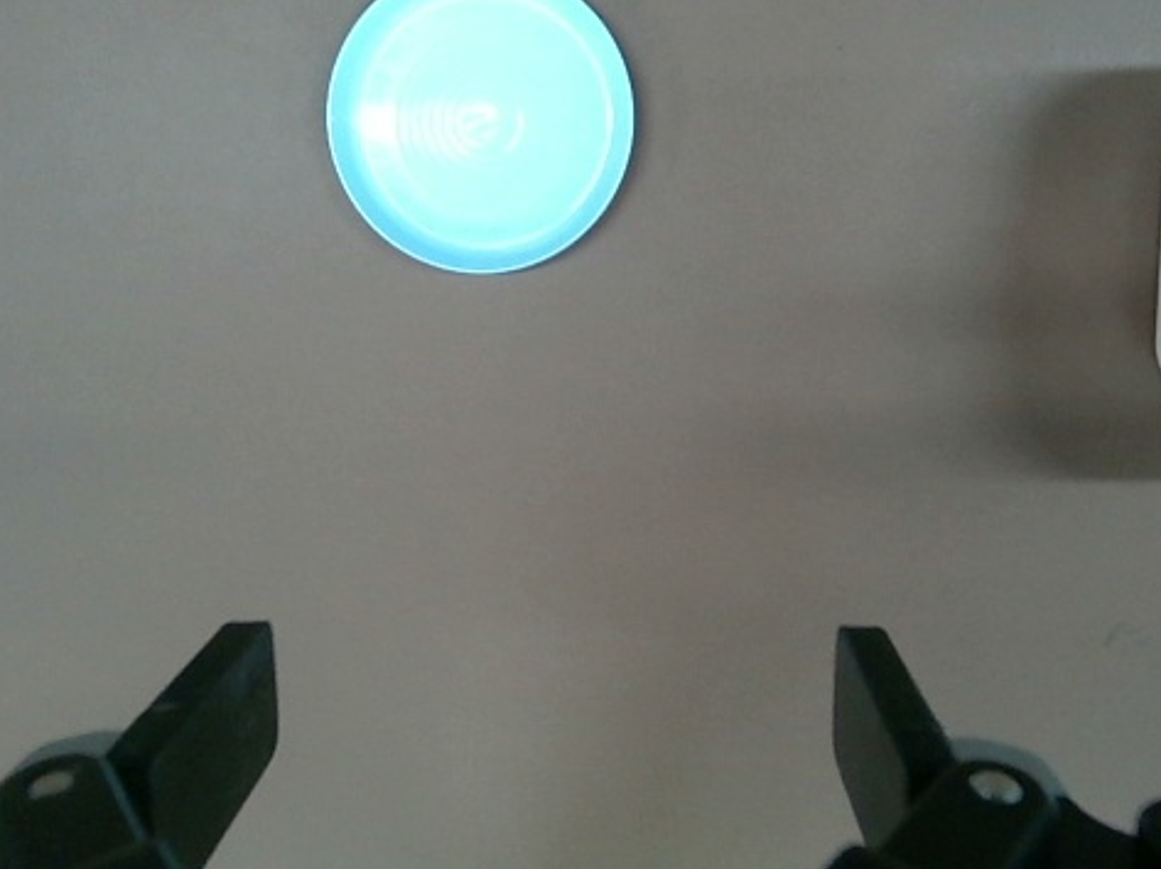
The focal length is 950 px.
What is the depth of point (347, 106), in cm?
58.3
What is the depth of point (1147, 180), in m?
0.587
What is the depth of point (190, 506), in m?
0.625
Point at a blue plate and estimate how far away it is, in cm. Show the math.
Position in the image: (477, 89)
Edges: (327, 116), (632, 116)
Apparent size = 632 − 327 = 305 px
True size ≈ 18.6 cm
Distance = focal length × true size / apparent size = 950 × 18.6 / 305 = 57.9 cm
